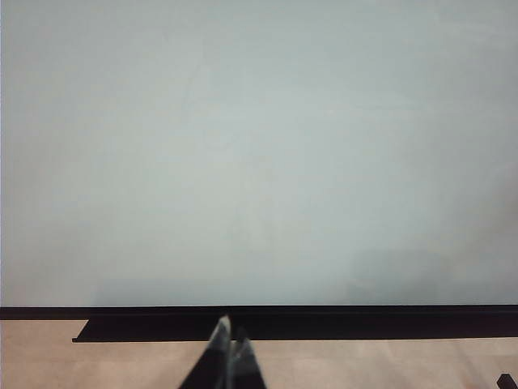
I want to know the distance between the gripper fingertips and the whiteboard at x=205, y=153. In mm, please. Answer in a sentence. From the fingertips, the distance to the whiteboard at x=205, y=153 comes to 401 mm.
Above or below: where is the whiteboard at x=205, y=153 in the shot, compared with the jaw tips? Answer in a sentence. The whiteboard at x=205, y=153 appears above the jaw tips in the shot.
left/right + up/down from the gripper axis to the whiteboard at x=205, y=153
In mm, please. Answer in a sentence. The alignment correction needed for the whiteboard at x=205, y=153 in the gripper's frame is 73 mm left and 105 mm down.
